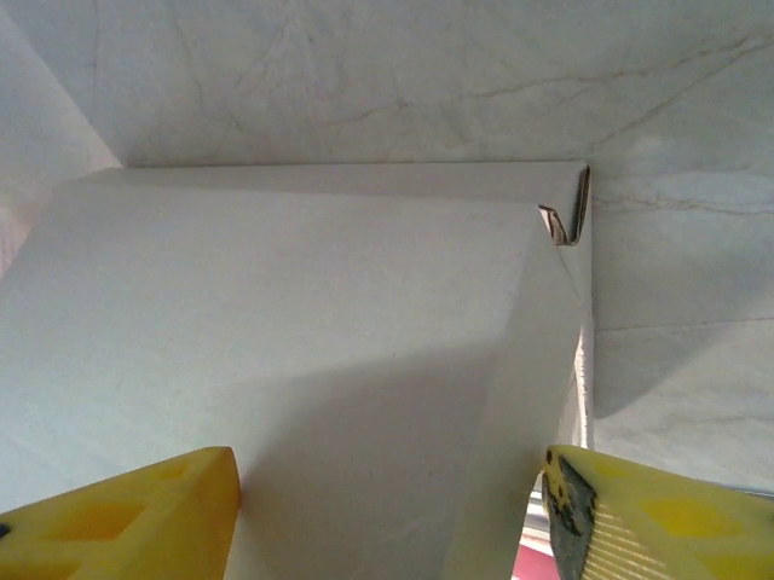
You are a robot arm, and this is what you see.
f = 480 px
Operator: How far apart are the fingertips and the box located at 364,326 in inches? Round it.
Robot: About 1 inch
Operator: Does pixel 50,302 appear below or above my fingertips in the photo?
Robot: Above
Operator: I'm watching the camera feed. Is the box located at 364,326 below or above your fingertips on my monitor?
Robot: Above
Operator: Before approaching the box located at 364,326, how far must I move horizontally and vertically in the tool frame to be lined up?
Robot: 0.5 cm left / 2.2 cm up
